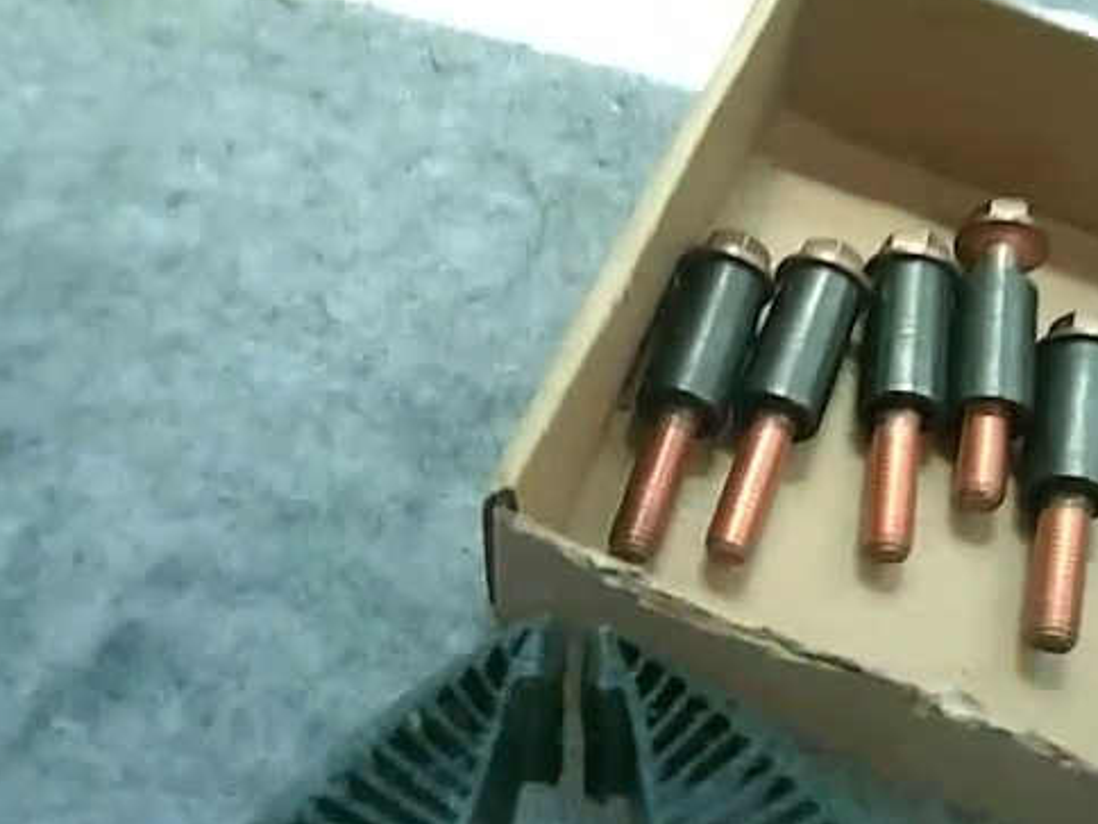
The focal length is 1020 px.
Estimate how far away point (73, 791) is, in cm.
16.2
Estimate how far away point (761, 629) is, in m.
0.14
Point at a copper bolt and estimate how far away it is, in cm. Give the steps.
Location: (892, 466)
Edges: (885, 562), (898, 408)
Span in the image = √((898 - 885)² + (562 - 408)²) = 155 px
True span ≈ 3.1 cm
Depth = focal length × true span / span in the image = 1020 × 3.1 / 155 = 20.4 cm
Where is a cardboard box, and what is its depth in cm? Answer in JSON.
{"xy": [881, 101], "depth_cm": 24.3}
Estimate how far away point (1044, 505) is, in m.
0.20
